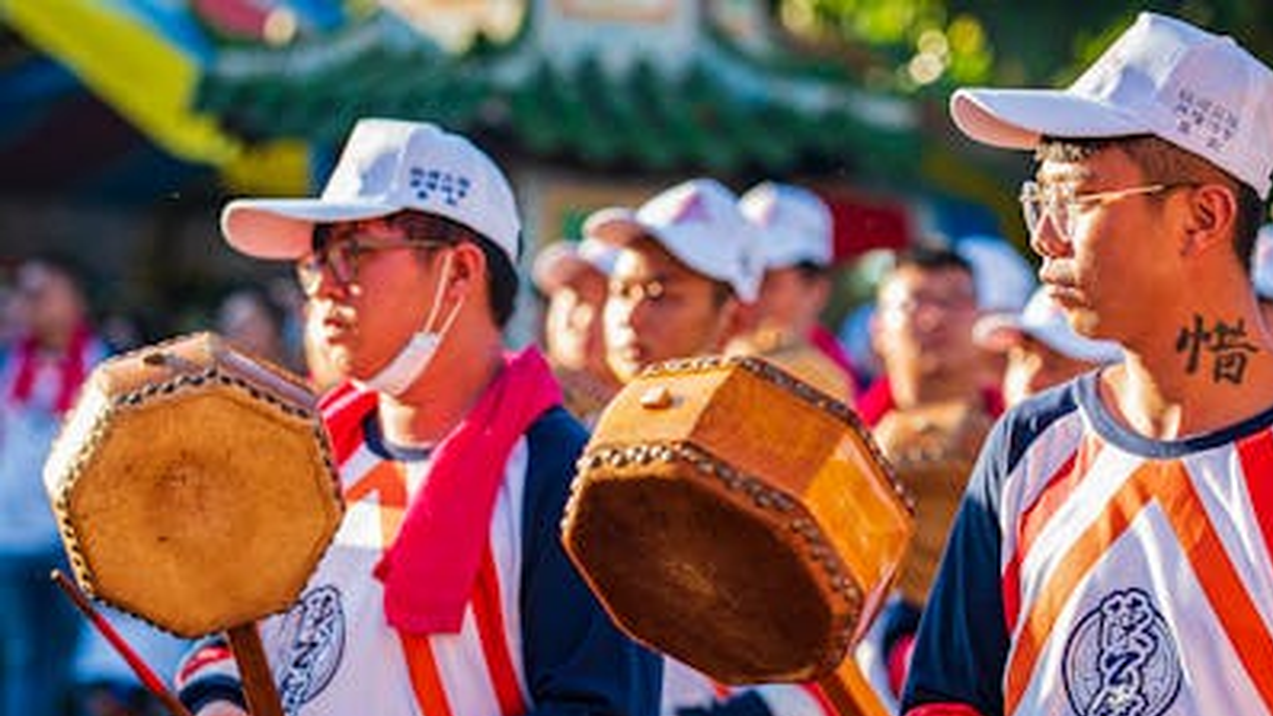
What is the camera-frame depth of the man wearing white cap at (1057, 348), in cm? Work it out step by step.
Edge pixels: (1003, 403), (1120, 351)
True size parallel to the image plane ≈ 29.4 cm
Size in the image = sqrt((1120 - 1003)^2 + (403 - 351)^2) = 128 px
Focal length ≈ 2940 px
Distance from the camera = focal length * true size / size in the image = 2940 * 29.4 / 128 = 675.3 cm
